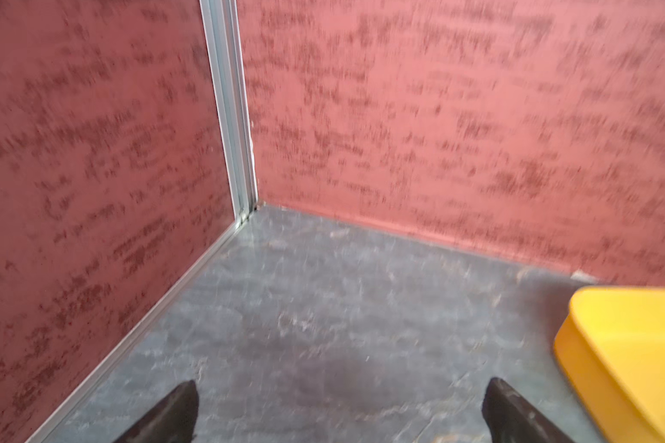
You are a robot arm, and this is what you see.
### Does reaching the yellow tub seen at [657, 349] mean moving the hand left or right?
I'd say right.

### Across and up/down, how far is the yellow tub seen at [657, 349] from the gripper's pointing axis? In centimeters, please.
The gripper should go 37 cm right and 18 cm down.

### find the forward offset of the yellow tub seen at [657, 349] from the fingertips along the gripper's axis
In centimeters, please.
Roughly 17 cm.

